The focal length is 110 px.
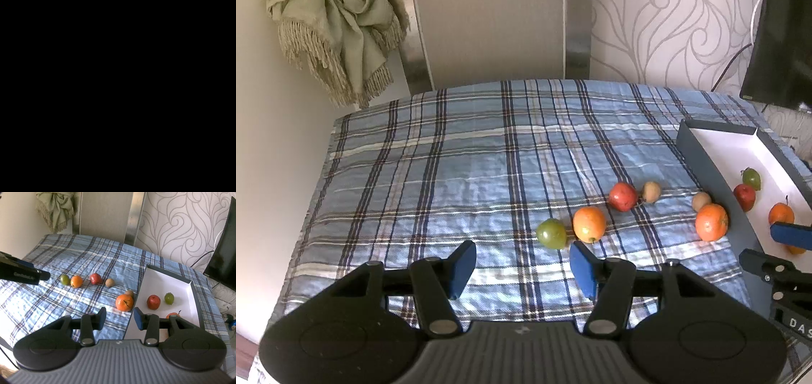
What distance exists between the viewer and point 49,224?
44.3 cm

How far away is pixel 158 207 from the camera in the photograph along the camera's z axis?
450mm

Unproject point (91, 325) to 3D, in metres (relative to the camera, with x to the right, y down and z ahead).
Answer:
(-0.021, 0.031, 0.074)

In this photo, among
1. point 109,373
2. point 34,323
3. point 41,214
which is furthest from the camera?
point 41,214

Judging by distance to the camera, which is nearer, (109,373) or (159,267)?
(109,373)

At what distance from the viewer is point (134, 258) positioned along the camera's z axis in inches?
17.48

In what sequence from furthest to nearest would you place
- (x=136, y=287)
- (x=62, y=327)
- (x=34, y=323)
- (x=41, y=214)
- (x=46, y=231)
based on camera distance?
1. (x=46, y=231)
2. (x=41, y=214)
3. (x=136, y=287)
4. (x=34, y=323)
5. (x=62, y=327)

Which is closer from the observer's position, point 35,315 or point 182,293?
point 35,315

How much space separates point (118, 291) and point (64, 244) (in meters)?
0.37

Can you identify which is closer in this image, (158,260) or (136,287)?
(136,287)

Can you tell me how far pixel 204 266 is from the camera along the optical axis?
0.55m

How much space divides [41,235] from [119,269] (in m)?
0.53

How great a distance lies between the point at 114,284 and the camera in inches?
11.98

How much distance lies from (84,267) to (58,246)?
0.23m

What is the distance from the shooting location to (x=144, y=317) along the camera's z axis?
0.10 metres

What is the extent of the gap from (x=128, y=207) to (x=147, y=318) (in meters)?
0.54

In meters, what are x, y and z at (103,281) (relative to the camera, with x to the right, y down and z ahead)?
(-0.046, -0.004, 0.308)

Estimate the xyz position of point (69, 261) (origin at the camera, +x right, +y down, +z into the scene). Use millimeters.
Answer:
(-180, -75, 362)

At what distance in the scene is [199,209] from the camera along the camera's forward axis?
0.37m

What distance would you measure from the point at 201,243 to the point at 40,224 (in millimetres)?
943

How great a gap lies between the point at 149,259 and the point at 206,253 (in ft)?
1.21

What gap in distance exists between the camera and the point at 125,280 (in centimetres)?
32.4

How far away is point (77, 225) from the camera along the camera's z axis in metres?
0.56
